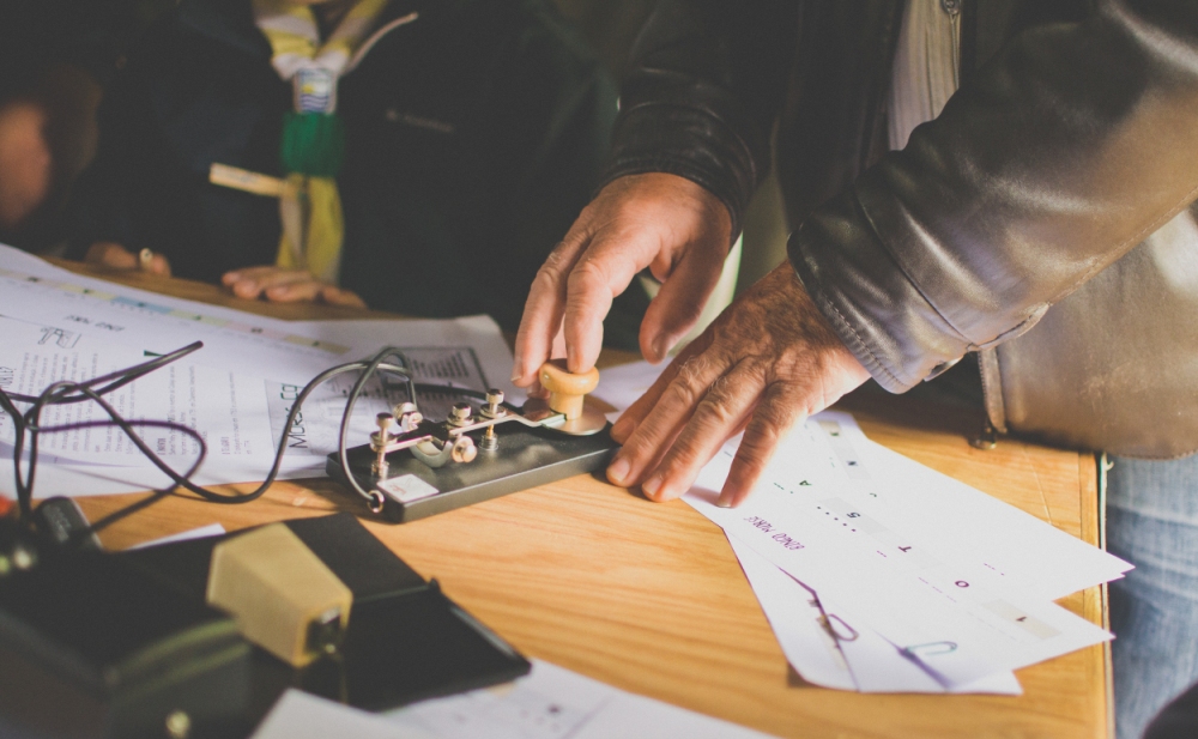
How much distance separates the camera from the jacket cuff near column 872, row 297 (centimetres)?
55.6 cm
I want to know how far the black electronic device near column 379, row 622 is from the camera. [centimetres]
39.7 cm
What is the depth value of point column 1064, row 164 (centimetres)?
52.2 cm
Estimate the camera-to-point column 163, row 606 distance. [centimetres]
32.1 cm
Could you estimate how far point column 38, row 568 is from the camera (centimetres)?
33.1 cm
